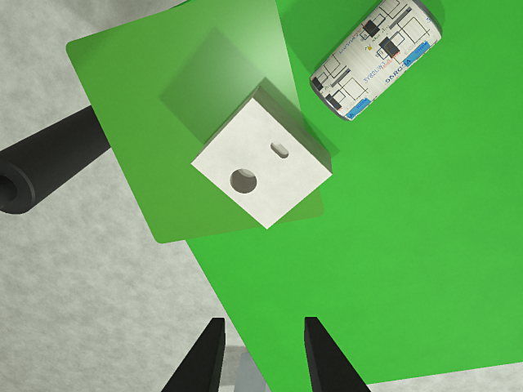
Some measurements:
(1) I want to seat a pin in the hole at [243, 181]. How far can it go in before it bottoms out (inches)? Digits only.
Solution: 1.8
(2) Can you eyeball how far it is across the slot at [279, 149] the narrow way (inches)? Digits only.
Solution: 0.5
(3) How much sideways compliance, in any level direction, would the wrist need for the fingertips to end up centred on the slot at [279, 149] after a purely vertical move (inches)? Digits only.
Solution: 2.8
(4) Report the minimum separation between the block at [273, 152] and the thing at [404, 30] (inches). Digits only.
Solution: 1.9
